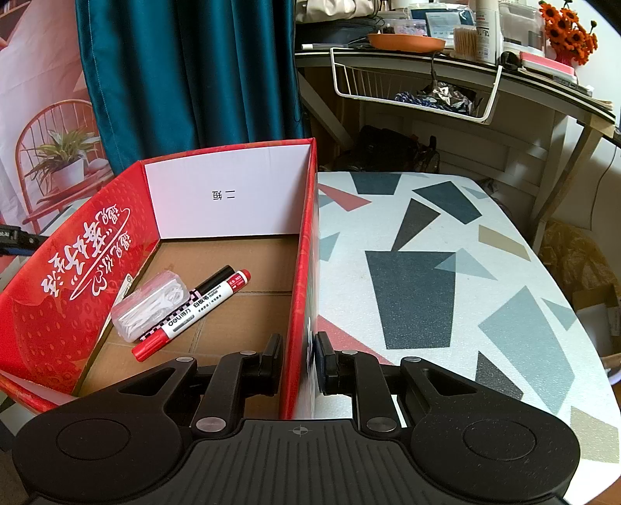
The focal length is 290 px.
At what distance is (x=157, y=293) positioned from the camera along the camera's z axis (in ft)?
0.83

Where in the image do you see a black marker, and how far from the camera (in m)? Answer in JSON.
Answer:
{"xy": [213, 286], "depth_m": 0.288}

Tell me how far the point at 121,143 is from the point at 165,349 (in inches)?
21.01

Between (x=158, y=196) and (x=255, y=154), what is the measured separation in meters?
0.14

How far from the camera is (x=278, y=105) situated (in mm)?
574

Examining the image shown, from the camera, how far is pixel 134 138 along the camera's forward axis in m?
0.52

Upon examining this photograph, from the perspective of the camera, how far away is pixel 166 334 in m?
0.24

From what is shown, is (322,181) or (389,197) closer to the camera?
(389,197)

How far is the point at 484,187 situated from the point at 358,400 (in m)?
1.09

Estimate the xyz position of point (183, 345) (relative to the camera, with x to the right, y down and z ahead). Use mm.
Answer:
(-104, 66, 245)

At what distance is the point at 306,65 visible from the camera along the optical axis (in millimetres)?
547

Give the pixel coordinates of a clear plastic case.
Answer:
(149, 307)

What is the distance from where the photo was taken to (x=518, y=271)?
11.51 inches

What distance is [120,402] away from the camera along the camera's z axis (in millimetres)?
58

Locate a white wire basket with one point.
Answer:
[412, 88]

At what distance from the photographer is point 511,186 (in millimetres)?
795

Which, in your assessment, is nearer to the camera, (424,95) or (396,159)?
(424,95)

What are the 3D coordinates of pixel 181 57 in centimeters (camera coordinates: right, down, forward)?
(-22.4, -41.4, 41.4)

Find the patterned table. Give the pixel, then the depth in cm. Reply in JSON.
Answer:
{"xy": [446, 272], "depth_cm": 30.2}

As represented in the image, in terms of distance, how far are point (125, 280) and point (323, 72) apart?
2.414 ft

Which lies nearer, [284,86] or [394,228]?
[394,228]

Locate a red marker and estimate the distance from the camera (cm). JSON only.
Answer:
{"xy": [194, 315], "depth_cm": 25.9}
